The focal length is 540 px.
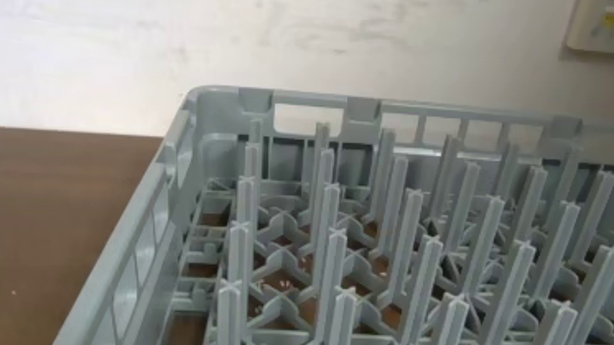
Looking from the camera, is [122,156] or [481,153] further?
[122,156]

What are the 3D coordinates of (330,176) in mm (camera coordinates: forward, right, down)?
(477, 21, 4)

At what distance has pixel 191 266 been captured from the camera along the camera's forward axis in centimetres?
40.0

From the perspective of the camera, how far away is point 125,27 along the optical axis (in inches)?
22.30

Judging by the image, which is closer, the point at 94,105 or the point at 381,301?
the point at 381,301

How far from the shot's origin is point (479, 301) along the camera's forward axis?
1.216 feet

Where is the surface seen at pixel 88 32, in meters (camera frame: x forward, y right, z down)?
(0.567, -0.227, -0.145)

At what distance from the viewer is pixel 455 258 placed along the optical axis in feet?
1.37

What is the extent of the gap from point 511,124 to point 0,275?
42.8 centimetres

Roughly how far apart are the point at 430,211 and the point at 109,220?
278mm

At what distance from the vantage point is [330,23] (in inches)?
22.66

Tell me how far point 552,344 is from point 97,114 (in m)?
0.52

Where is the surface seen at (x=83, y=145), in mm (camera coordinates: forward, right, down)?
(587, -243, -29)

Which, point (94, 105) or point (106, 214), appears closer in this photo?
point (106, 214)

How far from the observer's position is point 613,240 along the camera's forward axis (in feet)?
1.52

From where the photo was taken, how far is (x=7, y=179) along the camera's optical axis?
50.2 cm

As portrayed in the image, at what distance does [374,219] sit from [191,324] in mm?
203

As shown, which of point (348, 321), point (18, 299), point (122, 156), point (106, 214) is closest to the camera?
point (348, 321)

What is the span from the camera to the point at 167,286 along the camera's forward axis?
1.079 ft

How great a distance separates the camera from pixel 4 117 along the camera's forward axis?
60.4 centimetres

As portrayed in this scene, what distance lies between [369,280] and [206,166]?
7.20 inches

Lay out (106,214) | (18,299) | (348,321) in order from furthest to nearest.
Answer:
1. (106,214)
2. (18,299)
3. (348,321)

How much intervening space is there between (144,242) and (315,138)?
0.23 meters
